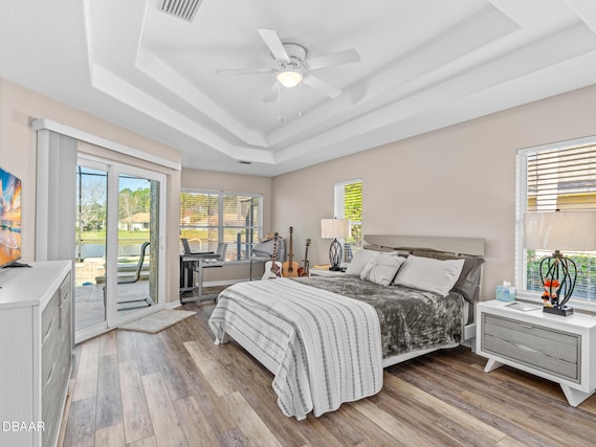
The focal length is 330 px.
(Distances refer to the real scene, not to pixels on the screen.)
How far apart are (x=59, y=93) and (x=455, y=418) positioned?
4.11 m

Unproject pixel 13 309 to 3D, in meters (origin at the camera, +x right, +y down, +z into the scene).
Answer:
(-1.08, 0.33, 1.24)

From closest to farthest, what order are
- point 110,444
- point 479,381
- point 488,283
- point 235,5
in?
1. point 110,444
2. point 235,5
3. point 479,381
4. point 488,283

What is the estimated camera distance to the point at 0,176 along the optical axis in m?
1.85

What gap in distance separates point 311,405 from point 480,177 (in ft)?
9.22

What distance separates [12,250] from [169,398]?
144cm

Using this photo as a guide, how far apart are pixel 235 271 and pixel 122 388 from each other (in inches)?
175

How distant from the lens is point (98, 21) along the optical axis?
7.31ft

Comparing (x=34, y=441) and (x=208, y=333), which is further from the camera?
(x=208, y=333)

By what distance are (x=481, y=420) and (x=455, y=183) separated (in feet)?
7.83

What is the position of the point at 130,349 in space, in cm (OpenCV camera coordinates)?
(-169, 127, 331)

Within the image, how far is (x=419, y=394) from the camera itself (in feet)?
8.27

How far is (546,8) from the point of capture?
2.11 m

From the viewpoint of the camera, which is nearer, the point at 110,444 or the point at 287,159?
the point at 110,444

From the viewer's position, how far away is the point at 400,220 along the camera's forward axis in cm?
436

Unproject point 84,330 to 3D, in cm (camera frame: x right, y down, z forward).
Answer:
(-229, 114, 351)

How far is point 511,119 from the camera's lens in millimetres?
3222

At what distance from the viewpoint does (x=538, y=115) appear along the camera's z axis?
303cm

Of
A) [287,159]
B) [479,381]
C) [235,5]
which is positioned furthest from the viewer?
[287,159]

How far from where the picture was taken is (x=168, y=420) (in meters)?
2.14

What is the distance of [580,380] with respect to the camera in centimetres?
234

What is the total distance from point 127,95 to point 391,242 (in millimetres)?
3454
